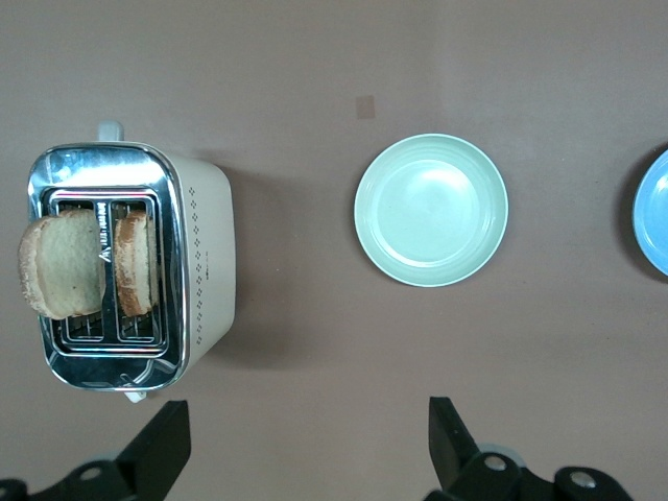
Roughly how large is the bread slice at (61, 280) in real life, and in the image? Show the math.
Physical size ≈ 9.3 cm
Edges: (56, 216), (65, 316)
Size in pixels = √((65 - 56)² + (316 - 216)²) = 100 px
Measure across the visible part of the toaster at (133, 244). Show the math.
Physical size ≈ 24.8 cm
Edges: (124, 141), (147, 391)
Size in pixels = √((147 - 124)² + (391 - 141)²) = 251 px
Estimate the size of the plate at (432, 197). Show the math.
Physical size ≈ 19.9 cm
Edges: (376, 265), (486, 155)
Size in pixels = √((486 - 376)² + (265 - 155)²) = 156 px
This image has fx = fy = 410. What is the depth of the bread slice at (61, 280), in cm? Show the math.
Distance = focal length × physical size / size in pixels = 410 × 9.3 / 100 = 38.1 cm
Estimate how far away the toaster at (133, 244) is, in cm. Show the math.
Distance = focal length × physical size / size in pixels = 410 × 24.8 / 251 = 40.5 cm
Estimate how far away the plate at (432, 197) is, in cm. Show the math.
Distance = focal length × physical size / size in pixels = 410 × 19.9 / 156 = 52.3 cm
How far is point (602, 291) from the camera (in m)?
0.554
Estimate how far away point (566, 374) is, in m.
0.570
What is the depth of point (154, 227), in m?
0.387
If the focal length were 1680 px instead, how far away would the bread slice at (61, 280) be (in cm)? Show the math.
Distance = focal length × physical size / size in pixels = 1680 × 9.3 / 100 = 156.2 cm
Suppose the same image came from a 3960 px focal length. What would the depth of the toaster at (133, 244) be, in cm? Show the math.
Distance = focal length × physical size / size in pixels = 3960 × 24.8 / 251 = 391.3 cm
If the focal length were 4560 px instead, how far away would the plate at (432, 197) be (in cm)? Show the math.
Distance = focal length × physical size / size in pixels = 4560 × 19.9 / 156 = 581.7 cm
